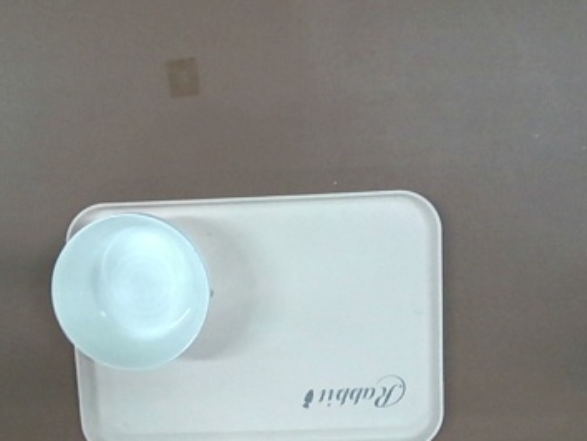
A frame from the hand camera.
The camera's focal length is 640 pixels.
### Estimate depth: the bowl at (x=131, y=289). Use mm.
Its depth is about 515 mm.

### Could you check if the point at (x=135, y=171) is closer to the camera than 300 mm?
No

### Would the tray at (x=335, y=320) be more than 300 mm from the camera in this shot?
Yes

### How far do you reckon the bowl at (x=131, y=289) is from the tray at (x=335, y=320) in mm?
About 170 mm, straight-line.

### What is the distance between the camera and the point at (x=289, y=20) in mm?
Roughly 514 mm from the viewpoint.

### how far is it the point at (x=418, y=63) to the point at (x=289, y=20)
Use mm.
They're about 108 mm apart.

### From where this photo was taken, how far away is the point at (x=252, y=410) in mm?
Maybe 542 mm.

